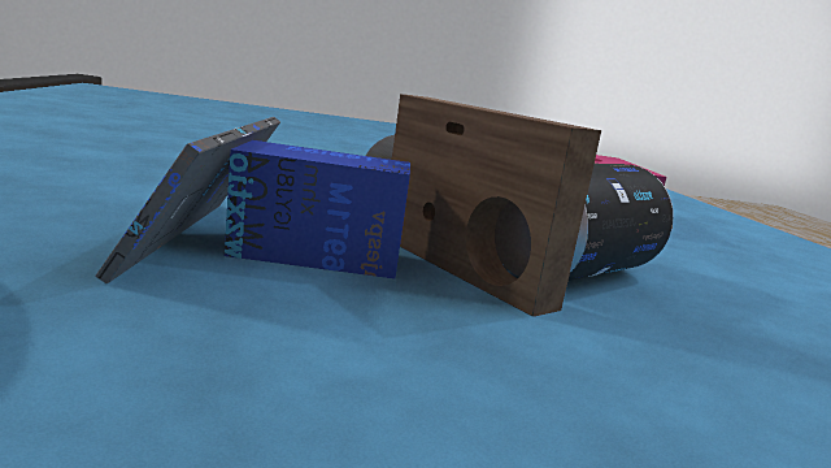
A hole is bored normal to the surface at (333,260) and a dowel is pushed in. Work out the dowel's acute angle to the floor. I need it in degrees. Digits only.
0
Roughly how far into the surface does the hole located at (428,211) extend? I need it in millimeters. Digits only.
7
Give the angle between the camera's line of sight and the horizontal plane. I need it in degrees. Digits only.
15
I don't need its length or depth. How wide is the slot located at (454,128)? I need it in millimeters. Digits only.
7
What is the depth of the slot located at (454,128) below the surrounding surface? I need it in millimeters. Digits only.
9
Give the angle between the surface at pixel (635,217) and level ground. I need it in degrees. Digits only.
72
